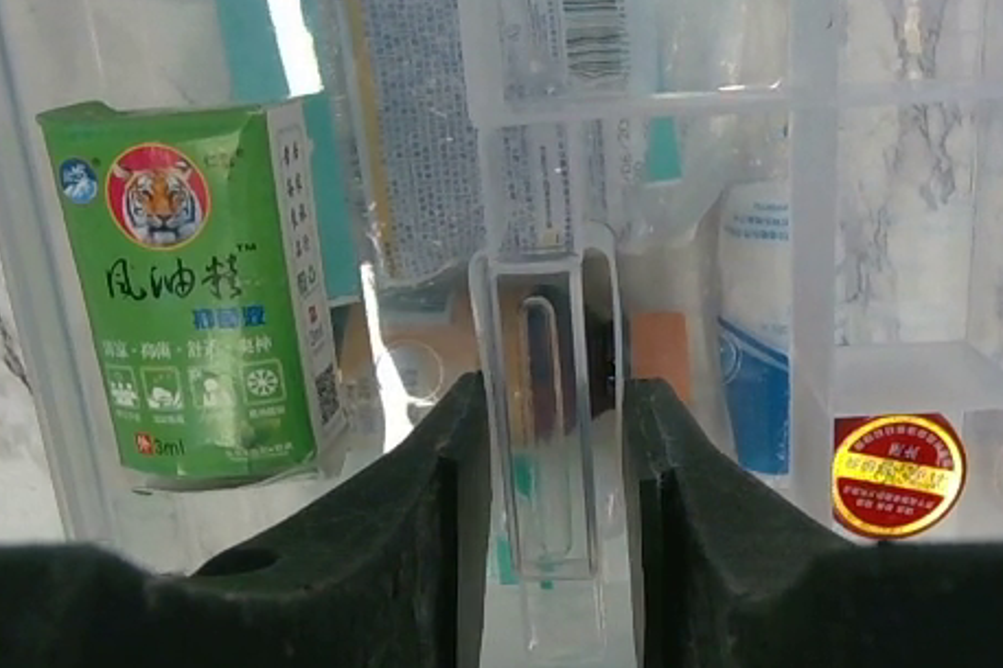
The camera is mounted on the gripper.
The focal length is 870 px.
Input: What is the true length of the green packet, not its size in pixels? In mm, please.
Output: 57 millimeters
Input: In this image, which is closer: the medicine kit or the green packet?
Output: the green packet
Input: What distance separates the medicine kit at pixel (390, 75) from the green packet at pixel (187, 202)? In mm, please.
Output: 83 millimeters
